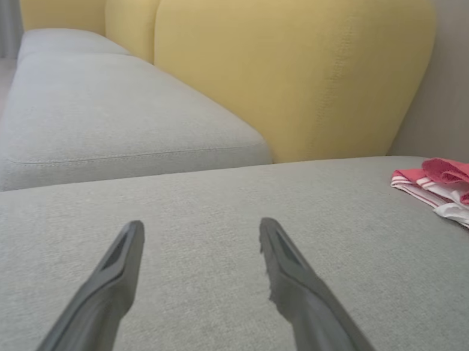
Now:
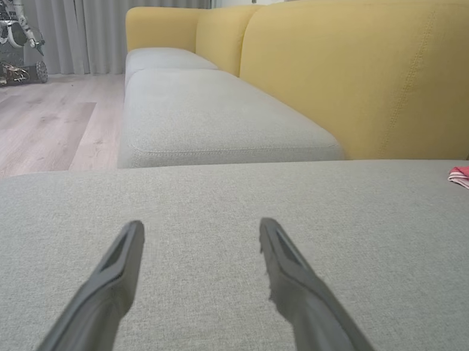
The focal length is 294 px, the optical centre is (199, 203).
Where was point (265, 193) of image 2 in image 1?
[180, 229]
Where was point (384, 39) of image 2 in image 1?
[308, 22]
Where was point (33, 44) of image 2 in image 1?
out of view
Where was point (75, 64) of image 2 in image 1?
out of view
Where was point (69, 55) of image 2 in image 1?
out of view
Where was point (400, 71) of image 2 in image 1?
[327, 59]
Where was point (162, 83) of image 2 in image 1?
[56, 69]
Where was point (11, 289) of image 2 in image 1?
out of view
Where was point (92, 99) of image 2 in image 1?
out of view
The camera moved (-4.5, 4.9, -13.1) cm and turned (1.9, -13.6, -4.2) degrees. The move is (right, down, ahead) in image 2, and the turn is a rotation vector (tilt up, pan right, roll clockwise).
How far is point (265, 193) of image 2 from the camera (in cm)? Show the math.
Same point in image 1: (180, 229)
Lens distortion: small
Without the rotation = (180, 229) rotated by (-1.9, 13.6, 4.2) degrees = (248, 240)
Shift in y = 240 - 193 = 47 px
Pixels from centre = 240 - 203 = 37 px
Depth = (focal length * move down - pixels from centre * move ahead) / shift = (294 * 4.9 - 37 * (-13.1)) / 47 = (1440.6 - (-484.7)) / 47 = 1925.3 / 47 = 41.0 cm
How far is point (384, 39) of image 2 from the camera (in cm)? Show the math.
Same point in image 1: (308, 22)
Lens distortion: too large to triangulate
Depth ≈ 65.5 cm
